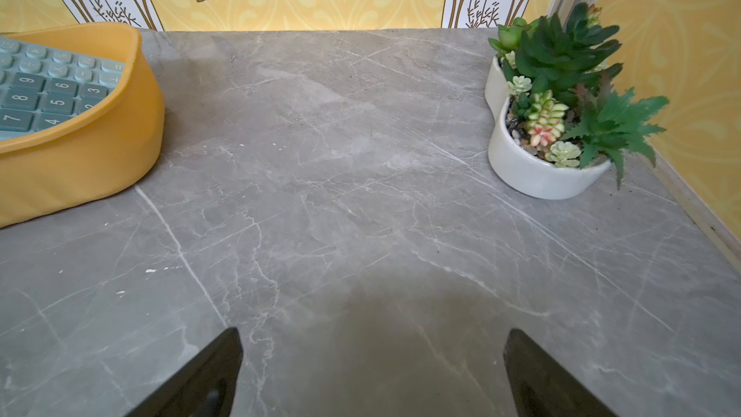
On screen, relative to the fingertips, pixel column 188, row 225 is higher.
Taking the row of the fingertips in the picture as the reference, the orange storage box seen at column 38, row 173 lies above it.
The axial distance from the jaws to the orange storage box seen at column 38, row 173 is 4 inches.
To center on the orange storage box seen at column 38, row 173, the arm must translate left.
